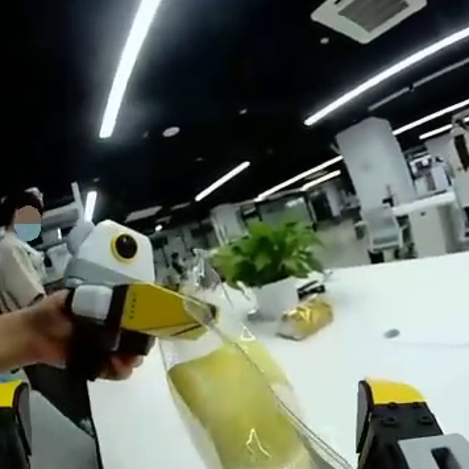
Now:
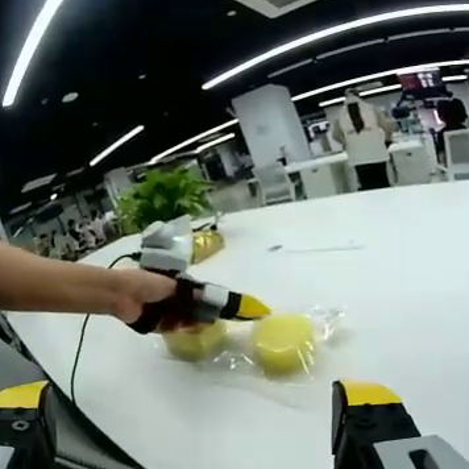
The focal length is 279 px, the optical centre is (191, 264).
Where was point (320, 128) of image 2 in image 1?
[423, 163]
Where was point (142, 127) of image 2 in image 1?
[248, 163]
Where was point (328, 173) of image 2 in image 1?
[436, 216]
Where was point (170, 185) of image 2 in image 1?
[275, 240]
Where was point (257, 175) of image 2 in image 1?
[364, 218]
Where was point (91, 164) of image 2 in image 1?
[197, 199]
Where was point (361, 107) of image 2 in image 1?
[467, 140]
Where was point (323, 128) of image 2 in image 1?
[426, 163]
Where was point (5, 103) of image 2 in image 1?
[103, 134]
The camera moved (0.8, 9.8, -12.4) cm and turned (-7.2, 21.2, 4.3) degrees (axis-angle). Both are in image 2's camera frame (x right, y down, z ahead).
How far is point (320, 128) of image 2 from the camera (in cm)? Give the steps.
Same point in image 1: (423, 163)
Lens distortion: too large to triangulate
Depth ≈ 496.2 cm
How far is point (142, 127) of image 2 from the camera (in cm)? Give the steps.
Same point in image 1: (248, 163)
Lens distortion: too large to triangulate
Depth ≈ 502.8 cm
